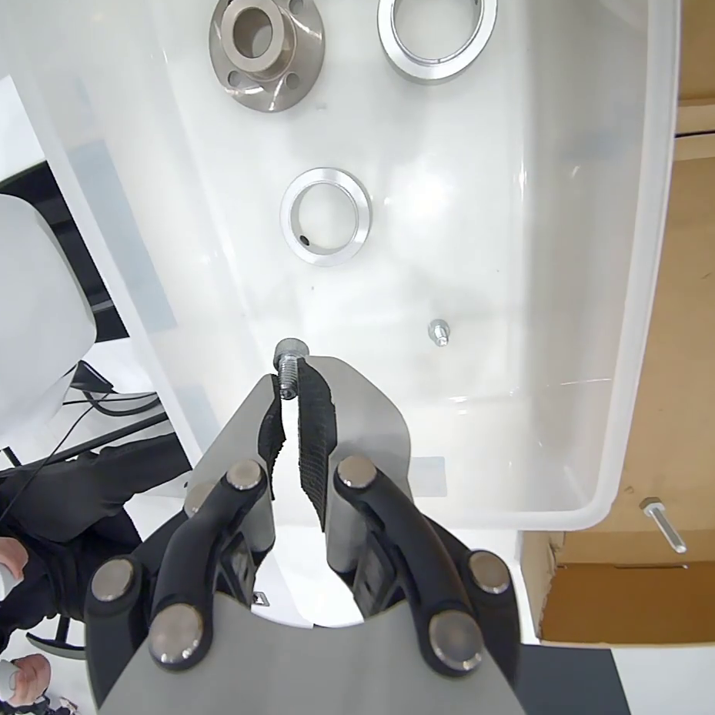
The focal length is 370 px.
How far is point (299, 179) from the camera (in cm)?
19.1
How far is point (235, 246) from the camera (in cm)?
22.9
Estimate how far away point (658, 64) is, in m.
0.08
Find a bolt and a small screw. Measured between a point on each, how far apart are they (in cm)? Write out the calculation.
Bolt: at (663, 523), depth ≈ 24.0 cm
Small screw: at (287, 359), depth ≈ 13.0 cm
Gap across the image ≈ 27.3 cm
Depth gap = 24.0 - 13.0 = 11.0 cm
Distance = √(gap across the image² + depth gap²) = √(27.3² + 11.0²) = 29.4 cm
